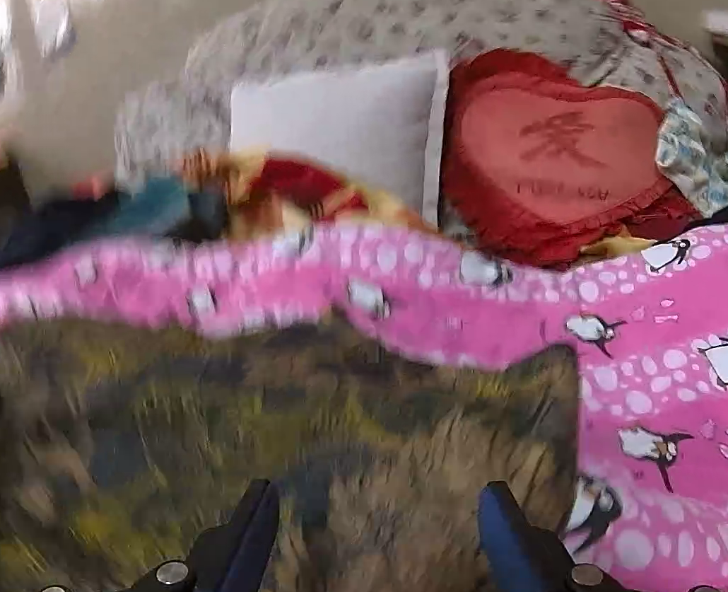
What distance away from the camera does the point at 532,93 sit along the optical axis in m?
0.619

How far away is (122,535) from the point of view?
158mm

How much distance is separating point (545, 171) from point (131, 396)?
568 millimetres

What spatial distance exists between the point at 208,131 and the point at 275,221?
393mm

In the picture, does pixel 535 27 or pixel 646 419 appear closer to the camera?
pixel 646 419

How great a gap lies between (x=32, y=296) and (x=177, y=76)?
0.648 m

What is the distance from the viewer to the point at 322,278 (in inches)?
15.11

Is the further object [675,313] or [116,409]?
[675,313]

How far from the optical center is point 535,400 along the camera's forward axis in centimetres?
17.2

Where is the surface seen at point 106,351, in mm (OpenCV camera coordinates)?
(-174, 30, 254)

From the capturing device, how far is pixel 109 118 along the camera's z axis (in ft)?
3.964

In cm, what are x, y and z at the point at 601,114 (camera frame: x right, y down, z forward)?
(34.8, -29.2, 54.8)

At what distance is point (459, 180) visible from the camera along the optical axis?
660 mm

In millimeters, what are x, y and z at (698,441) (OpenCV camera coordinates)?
(200, 77, 191)

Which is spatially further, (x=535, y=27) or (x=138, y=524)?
(x=535, y=27)

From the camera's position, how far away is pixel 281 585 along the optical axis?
13.2 centimetres

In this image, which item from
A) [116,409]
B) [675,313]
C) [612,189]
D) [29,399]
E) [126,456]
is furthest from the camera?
[612,189]

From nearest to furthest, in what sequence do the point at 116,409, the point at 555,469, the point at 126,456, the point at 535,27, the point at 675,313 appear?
the point at 555,469, the point at 126,456, the point at 116,409, the point at 675,313, the point at 535,27

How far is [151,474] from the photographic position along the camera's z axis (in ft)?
0.575

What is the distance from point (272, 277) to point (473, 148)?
0.411 m

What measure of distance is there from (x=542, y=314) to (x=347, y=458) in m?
0.248

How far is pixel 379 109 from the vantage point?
25.61 inches

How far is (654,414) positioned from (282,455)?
229 millimetres
